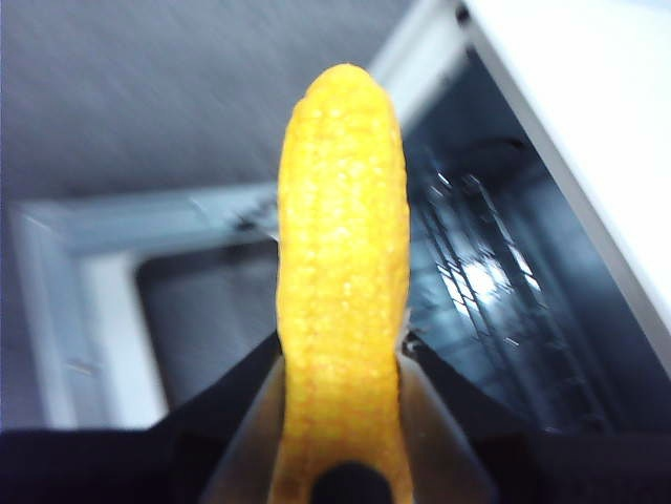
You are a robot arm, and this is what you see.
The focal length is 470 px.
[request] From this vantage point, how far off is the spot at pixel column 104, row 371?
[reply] 20.8 centimeters.
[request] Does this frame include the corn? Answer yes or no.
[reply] Yes.
